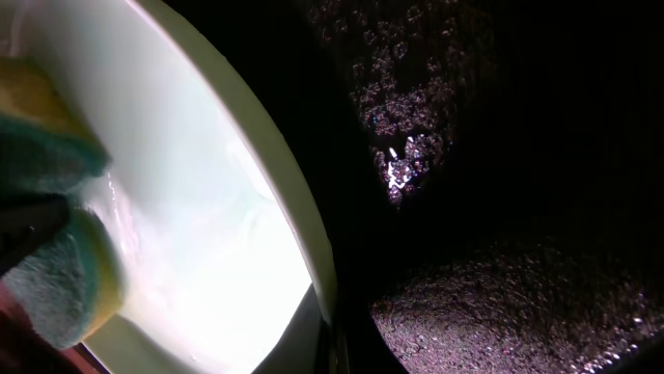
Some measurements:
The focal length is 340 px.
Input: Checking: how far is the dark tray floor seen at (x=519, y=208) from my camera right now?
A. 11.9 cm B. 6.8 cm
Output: B
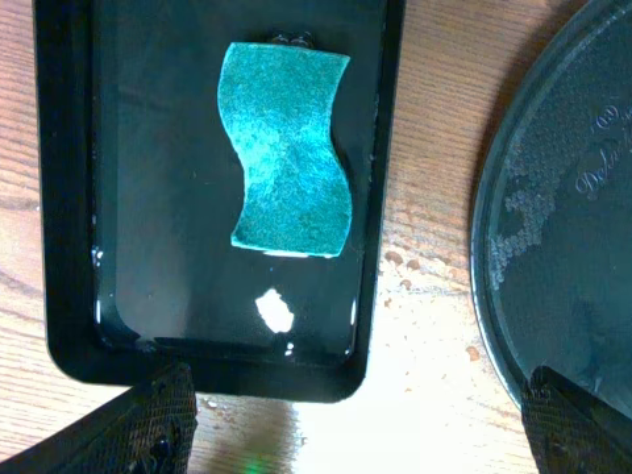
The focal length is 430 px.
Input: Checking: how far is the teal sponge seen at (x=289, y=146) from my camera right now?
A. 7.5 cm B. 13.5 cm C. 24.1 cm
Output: C
